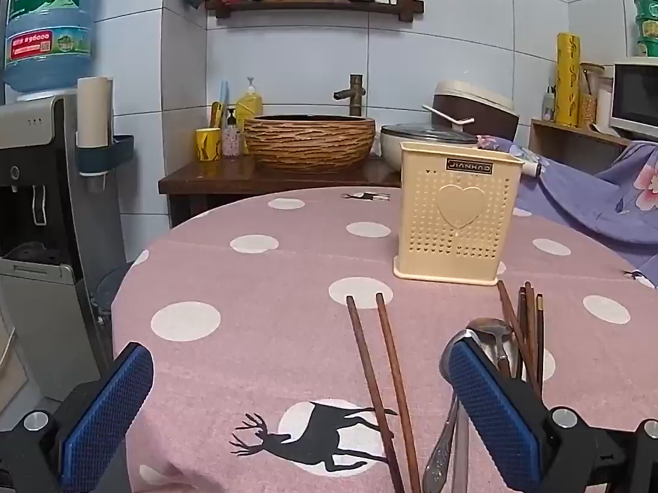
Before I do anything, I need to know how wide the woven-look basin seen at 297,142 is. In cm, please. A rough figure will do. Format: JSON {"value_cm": 15}
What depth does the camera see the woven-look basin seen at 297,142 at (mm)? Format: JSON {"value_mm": 919}
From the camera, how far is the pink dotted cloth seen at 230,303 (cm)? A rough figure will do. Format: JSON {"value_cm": 38}
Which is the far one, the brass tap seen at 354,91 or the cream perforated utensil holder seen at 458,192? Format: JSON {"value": "brass tap"}
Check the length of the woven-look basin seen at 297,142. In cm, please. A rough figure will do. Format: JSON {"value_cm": 35}
